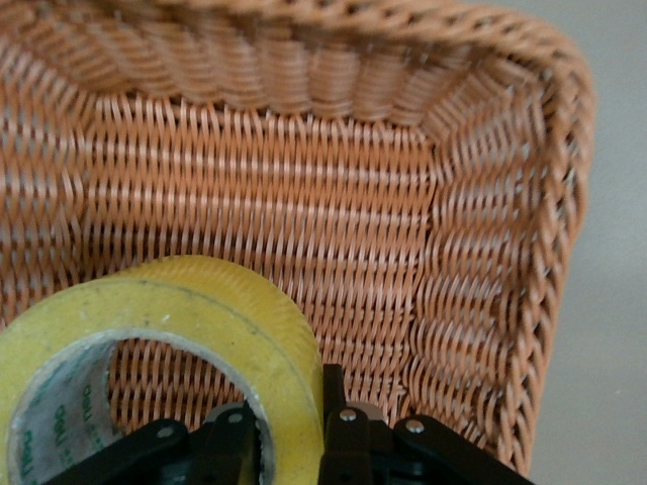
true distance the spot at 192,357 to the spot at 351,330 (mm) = 82
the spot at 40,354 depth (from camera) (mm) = 109
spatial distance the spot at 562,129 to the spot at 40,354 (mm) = 179
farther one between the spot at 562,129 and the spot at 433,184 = spot at 433,184
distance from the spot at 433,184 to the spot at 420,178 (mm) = 7
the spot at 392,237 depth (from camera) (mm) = 196
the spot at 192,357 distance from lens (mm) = 198
